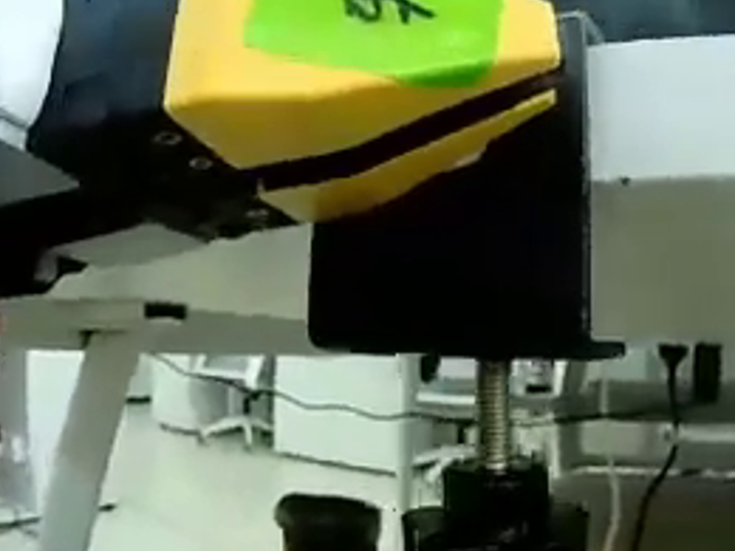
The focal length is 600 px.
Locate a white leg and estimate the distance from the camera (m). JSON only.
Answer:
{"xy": [69, 456], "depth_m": 0.522}

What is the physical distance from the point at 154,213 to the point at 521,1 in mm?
60

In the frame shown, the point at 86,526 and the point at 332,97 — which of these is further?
the point at 86,526

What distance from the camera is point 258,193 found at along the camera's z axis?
0.083m

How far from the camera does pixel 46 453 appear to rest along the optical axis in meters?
1.676

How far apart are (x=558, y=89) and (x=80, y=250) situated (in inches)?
3.47

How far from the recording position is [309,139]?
6.9cm

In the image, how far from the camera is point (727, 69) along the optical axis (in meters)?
0.069

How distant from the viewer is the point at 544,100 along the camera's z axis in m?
0.076

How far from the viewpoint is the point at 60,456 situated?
0.521 metres

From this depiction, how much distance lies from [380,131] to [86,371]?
55.2 cm

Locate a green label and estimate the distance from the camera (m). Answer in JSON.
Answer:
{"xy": [380, 9], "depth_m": 0.062}

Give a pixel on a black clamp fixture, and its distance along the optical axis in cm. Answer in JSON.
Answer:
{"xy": [445, 272], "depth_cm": 8.7}

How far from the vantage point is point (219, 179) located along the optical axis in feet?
0.252

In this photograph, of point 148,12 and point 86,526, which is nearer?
point 148,12

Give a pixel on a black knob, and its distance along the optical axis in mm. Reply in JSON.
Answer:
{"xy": [493, 541], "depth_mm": 93}

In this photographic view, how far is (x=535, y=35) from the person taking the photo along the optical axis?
66mm

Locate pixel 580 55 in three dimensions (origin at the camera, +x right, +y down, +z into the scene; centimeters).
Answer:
(3.0, -3.3, 8.0)

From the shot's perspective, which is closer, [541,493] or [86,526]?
[541,493]

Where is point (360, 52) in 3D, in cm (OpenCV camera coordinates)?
(-0.2, -2.4, 6.1)
